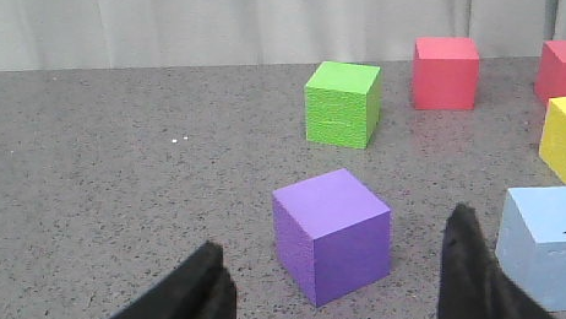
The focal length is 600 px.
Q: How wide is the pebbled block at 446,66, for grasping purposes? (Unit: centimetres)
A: approximately 6.6 centimeters
